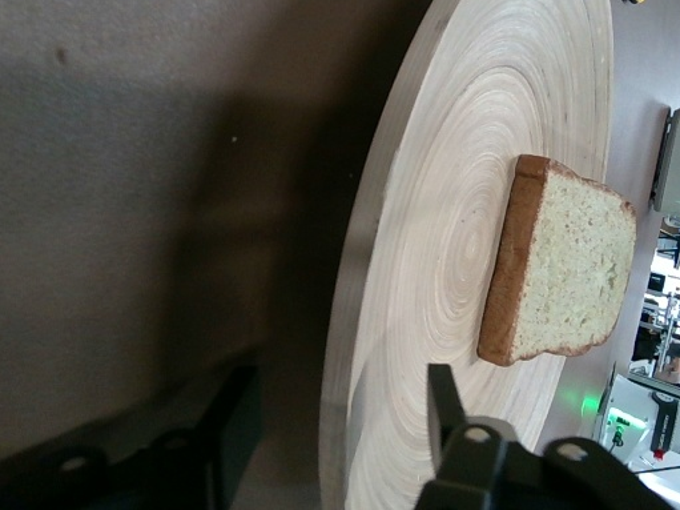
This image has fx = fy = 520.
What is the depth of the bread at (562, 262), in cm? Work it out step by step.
Real size ≈ 10.6 cm
Edges: (543, 351), (582, 177)
Apparent size = sqrt((582 - 543)^2 + (351 - 177)^2) = 178 px
Distance from the camera = focal length * real size / apparent size = 520 * 10.6 / 178 = 31.0 cm
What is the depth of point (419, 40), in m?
0.131
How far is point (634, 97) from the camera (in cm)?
69.5
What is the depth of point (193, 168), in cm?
12.6
